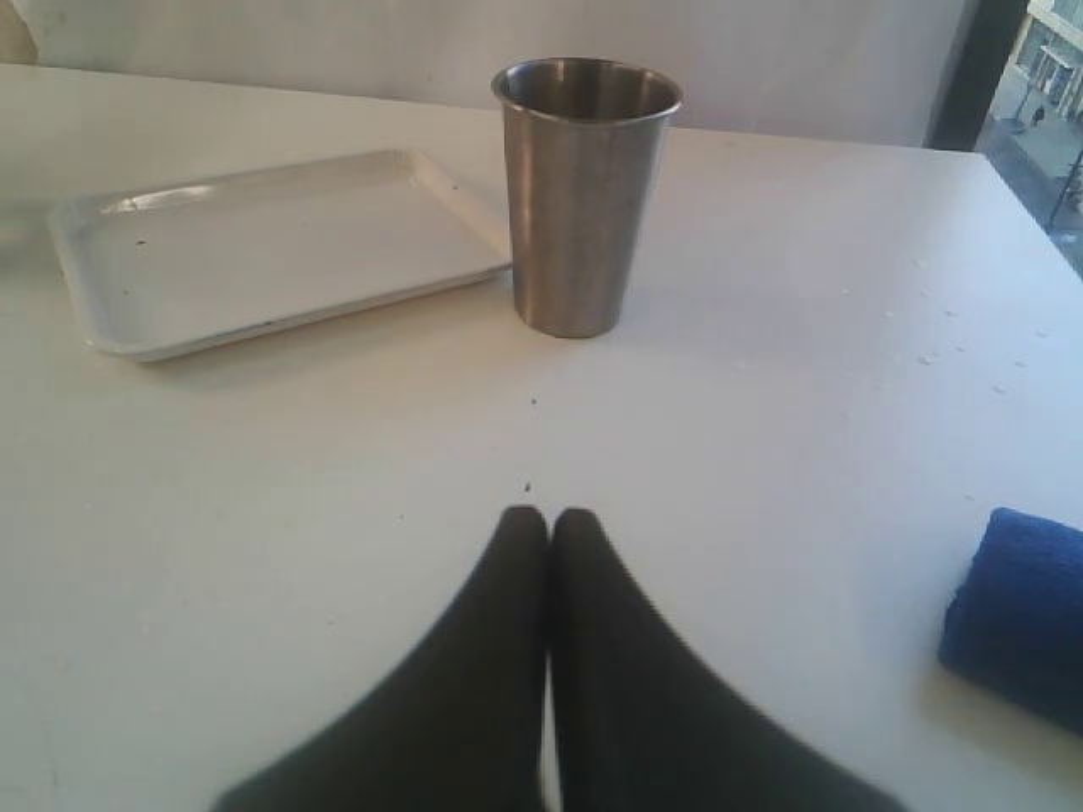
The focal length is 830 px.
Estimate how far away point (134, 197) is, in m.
0.546
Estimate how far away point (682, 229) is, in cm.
57.3
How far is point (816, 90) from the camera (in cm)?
70.5
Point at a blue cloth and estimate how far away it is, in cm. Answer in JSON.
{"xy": [1012, 625], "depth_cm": 27.0}
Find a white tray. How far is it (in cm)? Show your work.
Location: (197, 266)
Edges: (68, 287), (497, 219)
Size in the image = √((497 − 68)² + (287 − 219)²) = 434 px
Real size ≈ 25.0 cm
Distance = focal length × real size / size in the image = 830 × 25.0 / 434 = 47.8 cm
